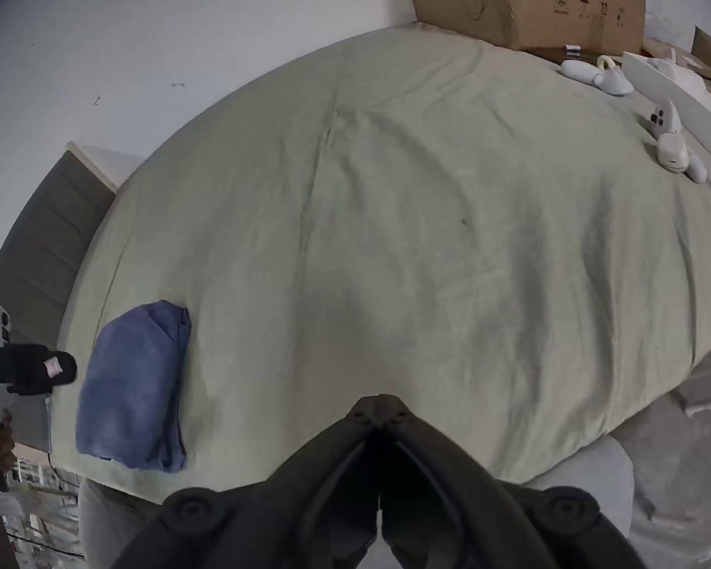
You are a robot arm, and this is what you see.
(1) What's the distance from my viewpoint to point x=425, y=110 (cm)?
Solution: It's 28.8 cm away.
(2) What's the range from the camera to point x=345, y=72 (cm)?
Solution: About 45.7 cm.
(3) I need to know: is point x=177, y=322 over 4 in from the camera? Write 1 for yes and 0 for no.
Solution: 1
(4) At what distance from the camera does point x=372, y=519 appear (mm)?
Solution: Depth: 72 mm.
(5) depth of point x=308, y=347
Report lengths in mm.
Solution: 191 mm.
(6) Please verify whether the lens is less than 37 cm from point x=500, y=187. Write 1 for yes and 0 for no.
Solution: 1
